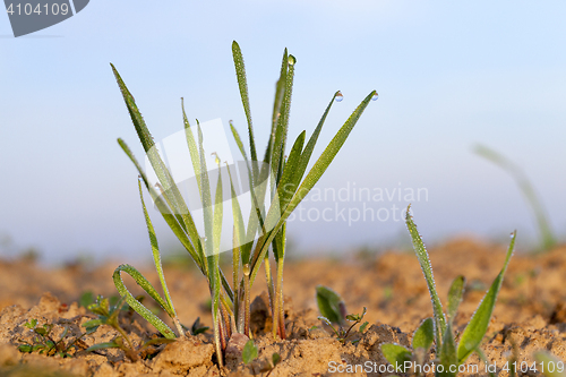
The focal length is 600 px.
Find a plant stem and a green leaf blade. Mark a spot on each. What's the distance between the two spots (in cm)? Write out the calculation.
Plant stem: pixel (246, 300), depth ~ 22.1 cm
Green leaf blade: pixel (427, 275), depth ~ 20.2 cm
Gap in the image plane ~ 6.3 cm
Depth gap = 22.1 - 20.2 = 1.9 cm
Straight-line distance = sqrt(gap in the image plane**2 + depth gap**2) = sqrt(6.3**2 + 1.9**2) = 6.6 cm
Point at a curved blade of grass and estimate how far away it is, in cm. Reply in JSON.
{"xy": [307, 186], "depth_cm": 21.9}
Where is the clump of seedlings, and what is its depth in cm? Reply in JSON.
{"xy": [212, 206], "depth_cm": 21.5}
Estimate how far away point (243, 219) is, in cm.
23.0
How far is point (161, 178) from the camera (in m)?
0.21
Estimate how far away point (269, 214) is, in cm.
21.5
